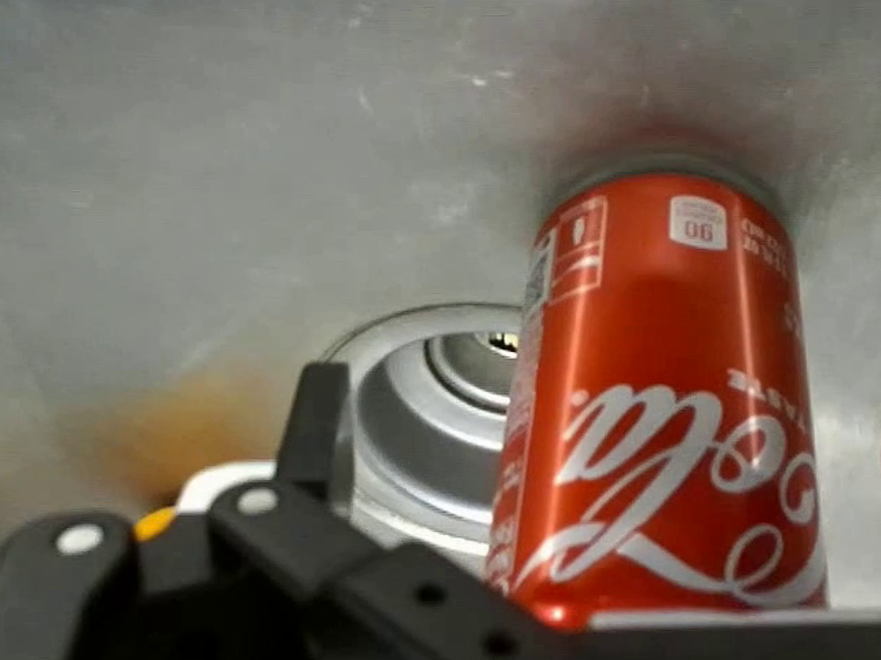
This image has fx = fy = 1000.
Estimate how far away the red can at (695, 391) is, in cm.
18.1
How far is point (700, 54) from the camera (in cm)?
18.7
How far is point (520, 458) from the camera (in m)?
0.177
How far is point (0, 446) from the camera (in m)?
0.305
